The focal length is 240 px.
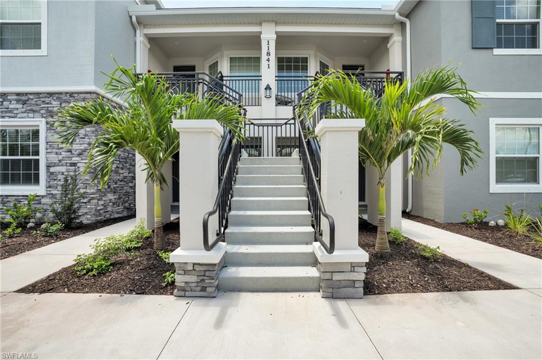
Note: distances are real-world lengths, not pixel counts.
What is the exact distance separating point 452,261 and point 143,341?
398 cm

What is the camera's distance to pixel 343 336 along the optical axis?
2104 millimetres

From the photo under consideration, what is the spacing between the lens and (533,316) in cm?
236

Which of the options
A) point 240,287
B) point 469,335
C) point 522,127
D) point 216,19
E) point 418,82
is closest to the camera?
point 469,335

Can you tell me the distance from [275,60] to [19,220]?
27.4ft

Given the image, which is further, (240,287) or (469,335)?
(240,287)

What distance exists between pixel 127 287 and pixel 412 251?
3.95 metres

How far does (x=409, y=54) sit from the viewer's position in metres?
7.58

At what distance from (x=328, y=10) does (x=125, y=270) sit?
28.3 ft

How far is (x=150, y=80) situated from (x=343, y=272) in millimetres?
3452

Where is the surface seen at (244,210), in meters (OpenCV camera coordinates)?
(-0.43, 0.50, 4.00)

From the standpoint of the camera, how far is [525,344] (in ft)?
6.56

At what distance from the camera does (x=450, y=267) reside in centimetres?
334

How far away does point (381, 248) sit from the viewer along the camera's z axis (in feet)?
11.9

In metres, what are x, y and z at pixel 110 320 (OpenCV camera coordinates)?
(-1.53, 1.34, 2.32)

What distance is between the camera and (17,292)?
112 inches

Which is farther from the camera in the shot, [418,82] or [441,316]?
[418,82]

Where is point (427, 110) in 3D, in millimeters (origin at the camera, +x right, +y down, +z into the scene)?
(4190, -1857, 6520)

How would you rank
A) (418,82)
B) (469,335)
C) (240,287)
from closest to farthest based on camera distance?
(469,335) → (240,287) → (418,82)

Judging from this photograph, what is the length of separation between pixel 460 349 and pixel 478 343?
0.21 m

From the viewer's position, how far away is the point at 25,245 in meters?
4.64

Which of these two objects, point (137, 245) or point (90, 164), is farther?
point (137, 245)

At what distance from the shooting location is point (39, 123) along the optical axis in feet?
20.2
